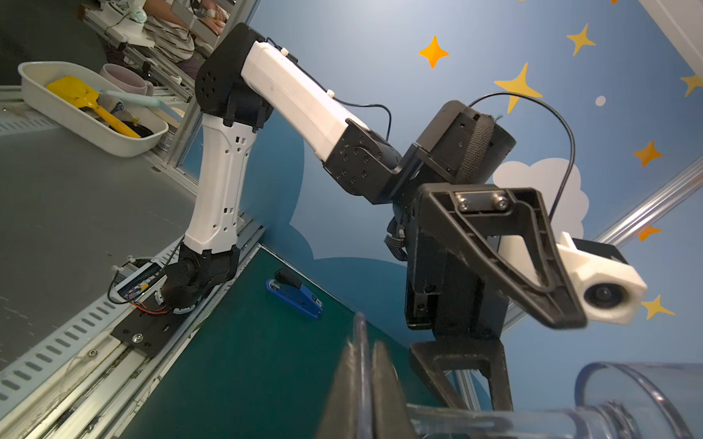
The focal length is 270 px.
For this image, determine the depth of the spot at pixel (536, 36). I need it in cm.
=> approximately 54.5 centimeters
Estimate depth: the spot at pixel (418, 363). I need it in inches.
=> approximately 7.8 inches
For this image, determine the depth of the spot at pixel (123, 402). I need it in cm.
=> approximately 38.0 centimeters
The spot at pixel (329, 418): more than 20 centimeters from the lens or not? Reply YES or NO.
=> NO
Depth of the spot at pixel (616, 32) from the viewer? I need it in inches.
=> approximately 20.8 inches
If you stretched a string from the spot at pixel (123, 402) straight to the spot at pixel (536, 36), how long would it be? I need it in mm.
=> approximately 941 millimeters
